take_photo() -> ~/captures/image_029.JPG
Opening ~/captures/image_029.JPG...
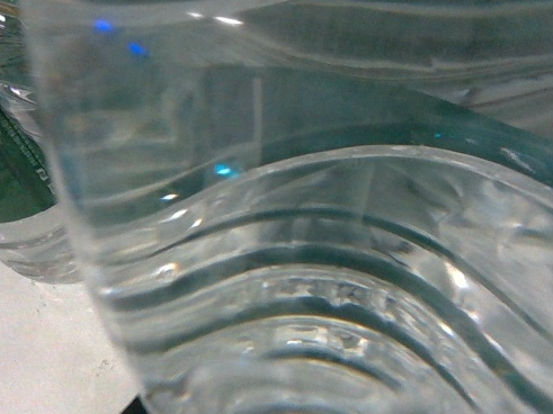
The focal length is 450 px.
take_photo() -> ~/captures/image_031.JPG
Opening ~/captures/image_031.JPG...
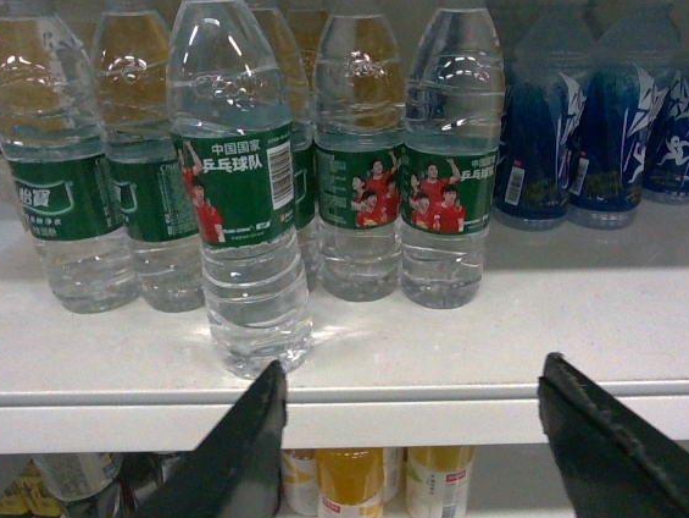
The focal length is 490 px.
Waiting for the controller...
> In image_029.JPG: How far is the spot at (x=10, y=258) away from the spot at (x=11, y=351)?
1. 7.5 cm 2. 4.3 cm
2. 4.3 cm
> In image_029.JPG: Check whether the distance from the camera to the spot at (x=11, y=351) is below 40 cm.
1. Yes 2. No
1. Yes
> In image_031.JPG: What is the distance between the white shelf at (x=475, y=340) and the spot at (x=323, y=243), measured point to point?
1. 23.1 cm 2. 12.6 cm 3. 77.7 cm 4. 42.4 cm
2. 12.6 cm
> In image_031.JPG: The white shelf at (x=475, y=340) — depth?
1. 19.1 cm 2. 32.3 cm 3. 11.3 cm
2. 32.3 cm
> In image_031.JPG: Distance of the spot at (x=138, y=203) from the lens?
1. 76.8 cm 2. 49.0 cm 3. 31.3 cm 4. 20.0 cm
3. 31.3 cm
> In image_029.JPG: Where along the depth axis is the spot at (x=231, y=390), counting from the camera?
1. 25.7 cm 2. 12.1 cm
2. 12.1 cm
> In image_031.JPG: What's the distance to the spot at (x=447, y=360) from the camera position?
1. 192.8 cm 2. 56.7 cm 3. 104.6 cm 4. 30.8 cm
4. 30.8 cm
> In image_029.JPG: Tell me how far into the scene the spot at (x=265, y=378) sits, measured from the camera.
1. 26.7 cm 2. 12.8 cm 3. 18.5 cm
2. 12.8 cm
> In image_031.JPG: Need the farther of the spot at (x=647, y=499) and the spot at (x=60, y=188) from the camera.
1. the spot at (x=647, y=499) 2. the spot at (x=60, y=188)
2. the spot at (x=60, y=188)
